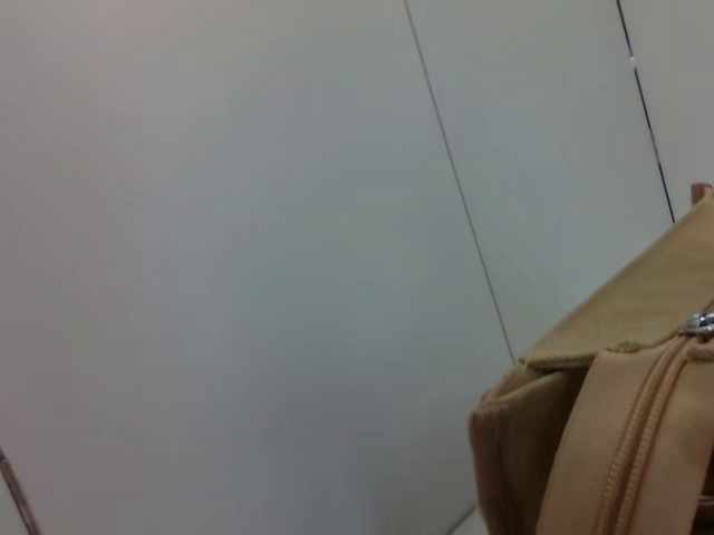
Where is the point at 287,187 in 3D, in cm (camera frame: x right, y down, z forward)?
(-4.3, -5.7, 46.8)

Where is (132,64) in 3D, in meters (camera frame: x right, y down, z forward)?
(-0.126, -0.120, 0.397)

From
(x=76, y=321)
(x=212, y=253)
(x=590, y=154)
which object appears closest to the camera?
(x=76, y=321)

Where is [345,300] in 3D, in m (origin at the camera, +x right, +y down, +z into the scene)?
(-0.003, 0.022, 0.497)

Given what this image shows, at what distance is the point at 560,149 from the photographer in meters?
0.733

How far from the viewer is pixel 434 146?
1.910 feet

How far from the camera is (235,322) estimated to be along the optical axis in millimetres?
432

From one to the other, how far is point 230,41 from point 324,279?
0.561ft

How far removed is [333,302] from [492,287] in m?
0.199

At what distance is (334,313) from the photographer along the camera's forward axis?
0.489 m

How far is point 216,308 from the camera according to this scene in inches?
16.68

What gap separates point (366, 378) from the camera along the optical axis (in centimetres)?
50.7

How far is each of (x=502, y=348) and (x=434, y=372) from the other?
0.100m

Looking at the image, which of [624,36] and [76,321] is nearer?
[76,321]

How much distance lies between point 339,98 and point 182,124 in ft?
0.453

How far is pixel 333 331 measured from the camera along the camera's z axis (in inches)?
19.20

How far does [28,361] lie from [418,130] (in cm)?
35.3

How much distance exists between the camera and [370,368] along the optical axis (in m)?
0.511

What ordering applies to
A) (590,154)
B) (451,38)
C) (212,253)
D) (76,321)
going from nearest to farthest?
1. (76,321)
2. (212,253)
3. (451,38)
4. (590,154)

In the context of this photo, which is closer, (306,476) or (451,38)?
(306,476)

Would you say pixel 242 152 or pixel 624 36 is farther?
pixel 624 36

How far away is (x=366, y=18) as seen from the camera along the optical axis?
0.536 meters

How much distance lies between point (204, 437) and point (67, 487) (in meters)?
0.082
